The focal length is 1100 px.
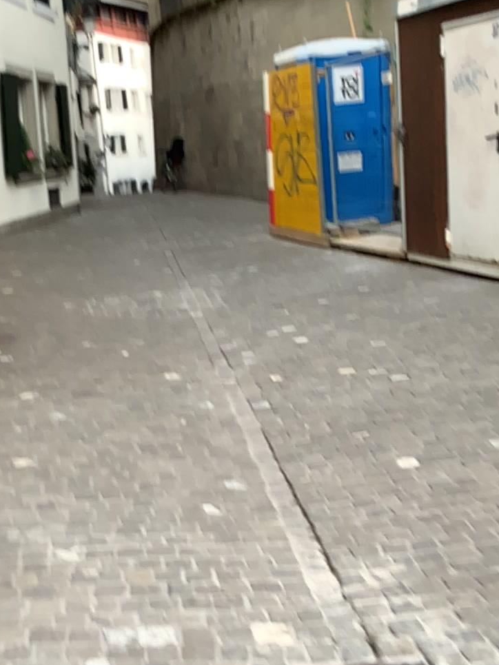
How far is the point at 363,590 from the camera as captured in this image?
3.58m

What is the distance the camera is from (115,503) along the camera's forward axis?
4406 millimetres

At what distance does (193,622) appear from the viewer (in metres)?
3.33

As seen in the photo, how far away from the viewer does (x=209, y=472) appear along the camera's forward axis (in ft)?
15.8
